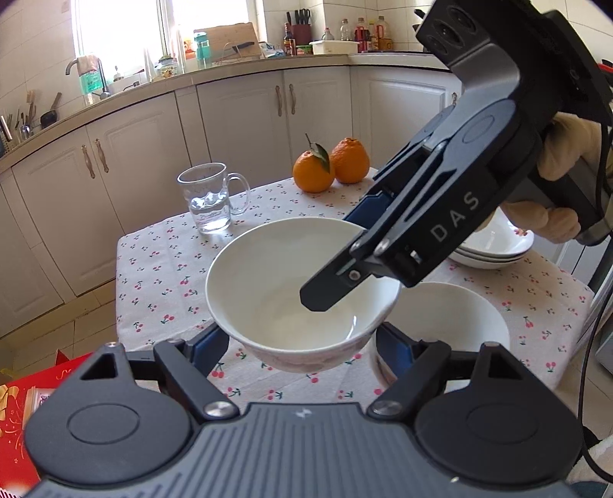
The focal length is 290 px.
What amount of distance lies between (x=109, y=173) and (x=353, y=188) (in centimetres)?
92.7

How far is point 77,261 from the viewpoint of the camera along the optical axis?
94.4 centimetres

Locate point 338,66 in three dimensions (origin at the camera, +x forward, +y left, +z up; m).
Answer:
(1.133, -0.166, 0.909)

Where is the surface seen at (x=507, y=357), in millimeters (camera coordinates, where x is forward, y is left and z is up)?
(75, -70, -34)

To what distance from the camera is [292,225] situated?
0.198 metres

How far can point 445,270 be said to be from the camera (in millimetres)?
331

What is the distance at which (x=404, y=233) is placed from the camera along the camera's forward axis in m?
0.076

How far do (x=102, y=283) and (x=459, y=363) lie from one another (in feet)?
4.509

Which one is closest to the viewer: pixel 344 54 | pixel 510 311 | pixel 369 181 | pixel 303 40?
pixel 510 311

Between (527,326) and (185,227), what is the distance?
526 mm

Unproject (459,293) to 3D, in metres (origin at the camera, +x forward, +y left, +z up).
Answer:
(0.211, -0.129, -0.030)

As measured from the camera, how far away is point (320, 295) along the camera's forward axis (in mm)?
134

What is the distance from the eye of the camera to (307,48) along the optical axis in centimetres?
126.0

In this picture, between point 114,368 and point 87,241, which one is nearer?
point 114,368

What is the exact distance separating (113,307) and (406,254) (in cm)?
138.6

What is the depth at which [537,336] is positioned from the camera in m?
0.227

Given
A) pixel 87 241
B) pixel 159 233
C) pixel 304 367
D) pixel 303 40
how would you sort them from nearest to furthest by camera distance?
pixel 304 367, pixel 159 233, pixel 87 241, pixel 303 40

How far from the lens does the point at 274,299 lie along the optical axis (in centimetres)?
18.9

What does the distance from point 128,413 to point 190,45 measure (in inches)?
64.00

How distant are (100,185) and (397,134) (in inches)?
49.51

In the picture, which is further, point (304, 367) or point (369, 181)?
point (369, 181)

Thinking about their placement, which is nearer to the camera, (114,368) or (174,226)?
(114,368)

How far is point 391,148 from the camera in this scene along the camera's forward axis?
121.0cm
